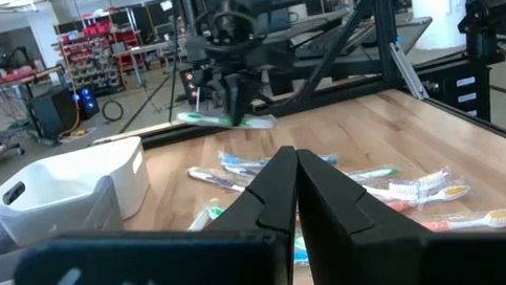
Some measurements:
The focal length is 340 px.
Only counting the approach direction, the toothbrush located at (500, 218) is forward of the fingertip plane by 16.5 cm.
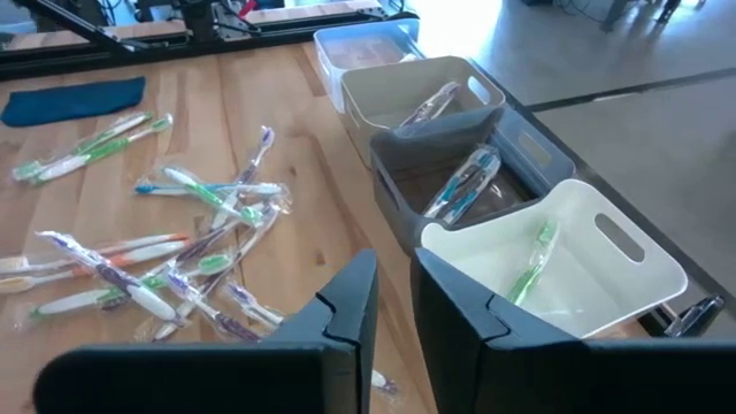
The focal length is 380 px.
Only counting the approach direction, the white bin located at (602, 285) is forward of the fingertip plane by 23.3 cm.
